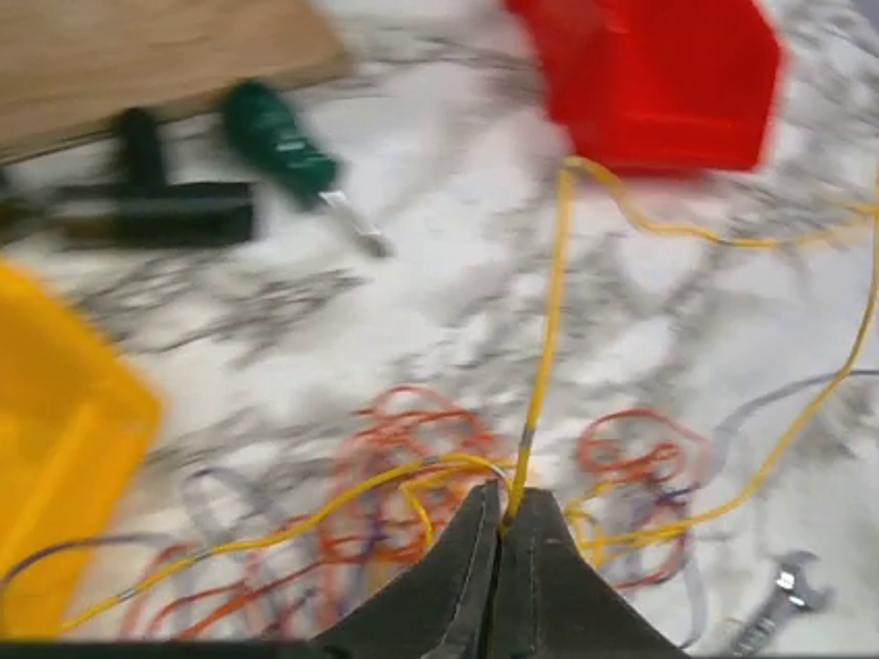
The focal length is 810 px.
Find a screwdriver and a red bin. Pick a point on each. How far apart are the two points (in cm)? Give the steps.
Screwdriver: at (260, 127), depth ≈ 34.6 cm
Red bin: at (660, 56), depth ≈ 52.6 cm
Offset across the image ≈ 22.4 cm
Depth offset = 52.6 - 34.6 = 18.0 cm
Straight-line distance = √(offset across the image² + depth offset²) = √(22.4² + 18.0²) = 28.7 cm
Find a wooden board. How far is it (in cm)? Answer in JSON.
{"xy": [71, 13], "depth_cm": 35.1}
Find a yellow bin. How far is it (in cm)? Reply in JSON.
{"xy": [15, 419], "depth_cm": 27.6}
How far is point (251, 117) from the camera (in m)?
0.35
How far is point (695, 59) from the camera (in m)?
0.50
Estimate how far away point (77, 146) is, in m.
0.33
